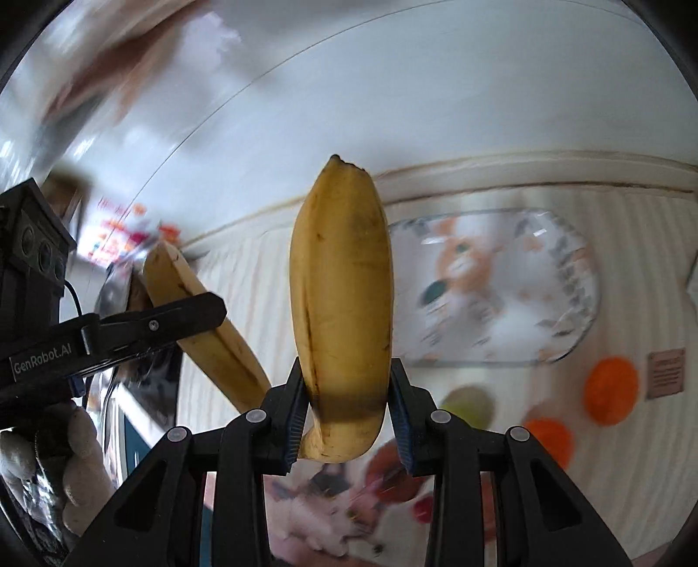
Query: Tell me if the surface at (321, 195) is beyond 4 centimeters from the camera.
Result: Yes.
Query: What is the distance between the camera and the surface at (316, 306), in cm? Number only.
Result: 8.4
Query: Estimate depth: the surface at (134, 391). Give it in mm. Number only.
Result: 556
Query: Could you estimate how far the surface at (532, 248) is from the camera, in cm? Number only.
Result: 18.8
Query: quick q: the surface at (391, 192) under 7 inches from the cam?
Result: No.
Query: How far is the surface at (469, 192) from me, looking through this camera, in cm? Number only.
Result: 23.9
